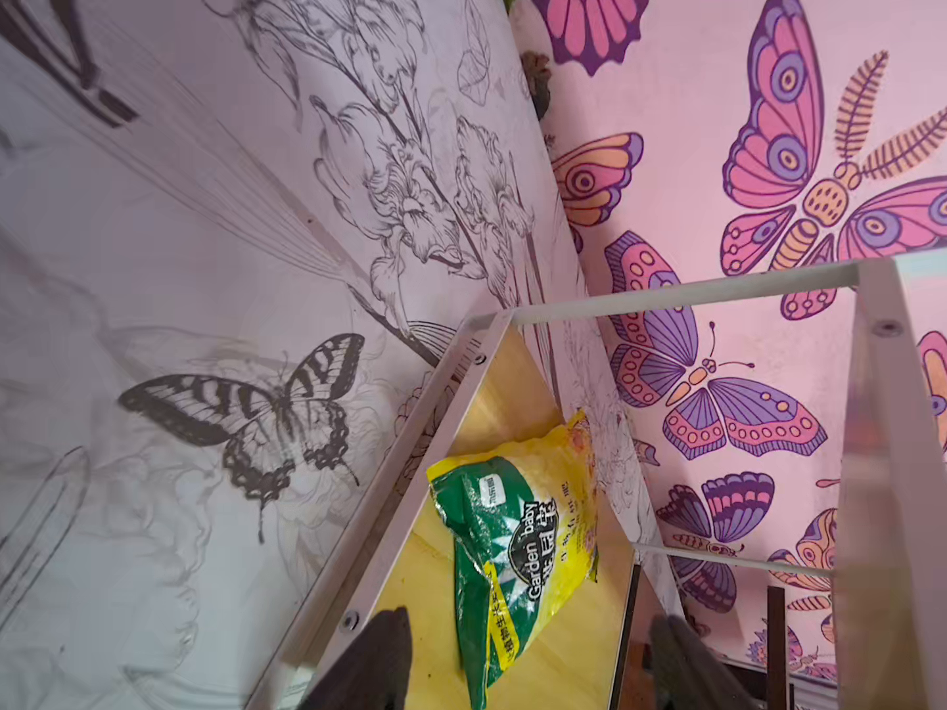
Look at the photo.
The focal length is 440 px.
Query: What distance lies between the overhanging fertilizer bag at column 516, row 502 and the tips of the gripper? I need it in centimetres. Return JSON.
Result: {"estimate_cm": 11.5}
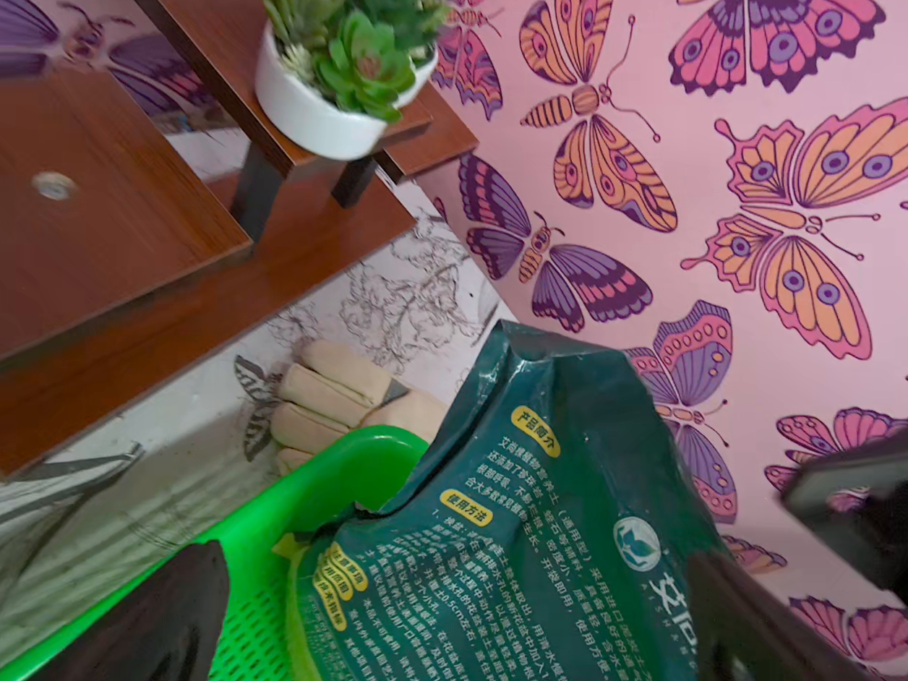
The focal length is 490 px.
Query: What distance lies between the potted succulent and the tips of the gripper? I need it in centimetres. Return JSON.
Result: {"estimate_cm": 22.4}
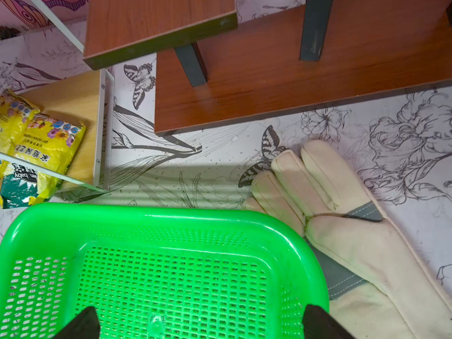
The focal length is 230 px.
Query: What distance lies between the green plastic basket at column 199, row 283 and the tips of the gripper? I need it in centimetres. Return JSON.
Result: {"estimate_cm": 21.6}
